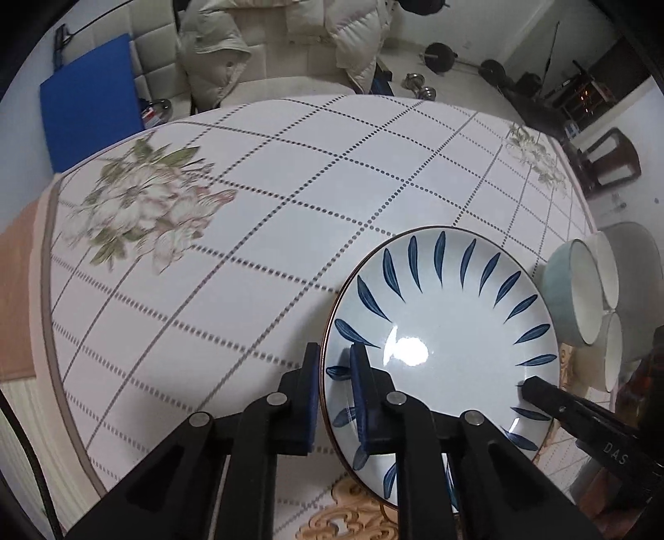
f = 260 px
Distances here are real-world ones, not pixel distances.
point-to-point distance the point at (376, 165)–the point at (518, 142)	27.7 cm.
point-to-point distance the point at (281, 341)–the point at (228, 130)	18.6 cm.
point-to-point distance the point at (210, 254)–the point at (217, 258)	0.7 cm.
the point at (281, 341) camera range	16.2 cm.
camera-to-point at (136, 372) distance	13.8 cm.
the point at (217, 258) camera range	16.4 cm.
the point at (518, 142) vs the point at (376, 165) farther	The point at (518, 142).
